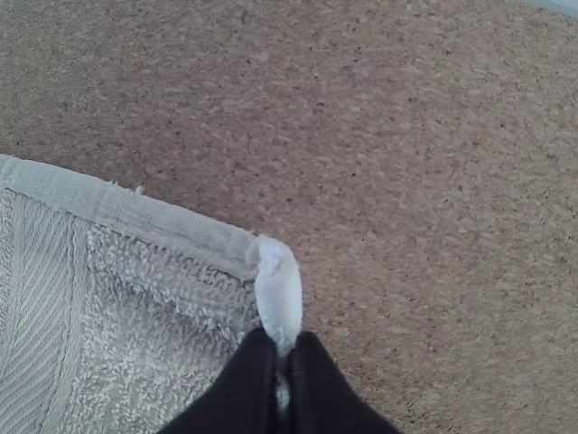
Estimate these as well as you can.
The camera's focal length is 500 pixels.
(1) Quick one: depth of the spot at pixel x=272, y=269? Roughly is fine. Tell me briefly.
Solution: Seen from the camera, the spot at pixel x=272, y=269 lies at a depth of 10cm.
(2) Distance from camera to the spot at pixel x=425, y=46: does it exceed 4.3cm? Yes or no?
Solution: Yes.
(3) Say the depth of the spot at pixel x=383, y=244. Roughly is fine. Tell me briefly.
Solution: Measured from the camera, the spot at pixel x=383, y=244 is 10cm away.
(4) Could you work out the distance between the spot at pixel x=272, y=269 and the spot at pixel x=383, y=244? Roughly is fine. Tell me briefly.
Solution: The distance from the spot at pixel x=272, y=269 to the spot at pixel x=383, y=244 is 2cm.
(5) the depth at the spot at pixel x=24, y=138? Roughly is fine. Tell me briefly.
Solution: From where the picture was taken, the spot at pixel x=24, y=138 is about 11cm away.
(6) At what distance from the camera does the spot at pixel x=399, y=104 appear? Roughly is fine. Tell me briefly.
Solution: Relative to the camera, the spot at pixel x=399, y=104 sits at a depth of 10cm.
(7) Estimate the camera's range to the spot at pixel x=399, y=111. Roughly is fine. Tell me briefly.
Solution: The spot at pixel x=399, y=111 sits 10cm from the camera.
